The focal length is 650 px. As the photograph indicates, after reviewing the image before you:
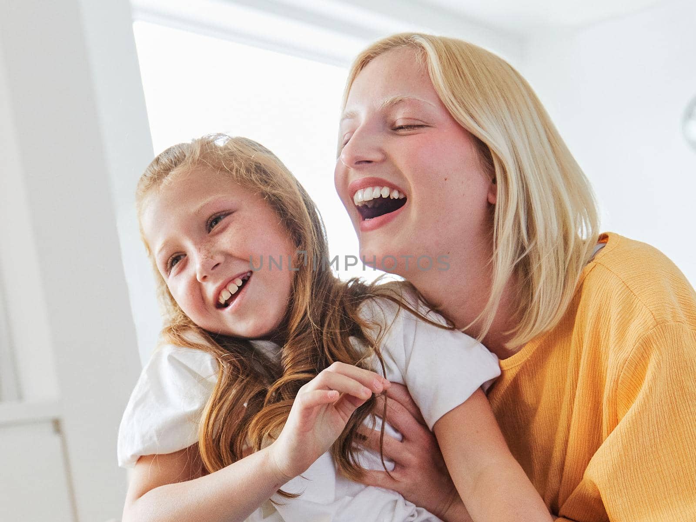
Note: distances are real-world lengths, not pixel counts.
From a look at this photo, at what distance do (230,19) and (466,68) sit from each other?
1.03 meters

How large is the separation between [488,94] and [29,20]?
95 cm

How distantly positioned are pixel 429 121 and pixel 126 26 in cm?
86

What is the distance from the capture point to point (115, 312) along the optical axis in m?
1.36

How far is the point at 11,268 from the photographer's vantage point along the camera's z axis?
1.36 metres

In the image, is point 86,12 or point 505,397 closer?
point 505,397

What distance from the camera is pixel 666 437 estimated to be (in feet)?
2.44

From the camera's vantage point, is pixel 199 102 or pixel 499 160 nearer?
pixel 499 160

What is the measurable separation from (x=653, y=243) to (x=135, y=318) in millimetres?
1921

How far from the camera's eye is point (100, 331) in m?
1.34

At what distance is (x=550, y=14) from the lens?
2.40 m

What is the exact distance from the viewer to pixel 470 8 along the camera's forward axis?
231 centimetres

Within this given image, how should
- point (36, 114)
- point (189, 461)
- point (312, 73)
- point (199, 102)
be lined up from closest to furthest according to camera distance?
point (189, 461) → point (36, 114) → point (199, 102) → point (312, 73)

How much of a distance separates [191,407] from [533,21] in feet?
7.05

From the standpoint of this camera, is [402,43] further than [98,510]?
No

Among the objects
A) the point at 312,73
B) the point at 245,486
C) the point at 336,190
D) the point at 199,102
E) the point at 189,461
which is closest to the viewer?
the point at 245,486

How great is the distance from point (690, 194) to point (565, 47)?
73cm

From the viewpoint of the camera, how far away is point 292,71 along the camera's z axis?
193 cm

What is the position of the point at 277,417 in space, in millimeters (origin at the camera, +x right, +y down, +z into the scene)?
(-87, 193, 800)

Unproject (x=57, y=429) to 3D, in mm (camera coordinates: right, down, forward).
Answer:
(-586, 340, 1308)

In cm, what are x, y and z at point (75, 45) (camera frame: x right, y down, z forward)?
(-57, -45, 137)

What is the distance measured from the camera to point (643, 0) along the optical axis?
2334 mm

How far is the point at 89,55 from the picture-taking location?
1.38 m
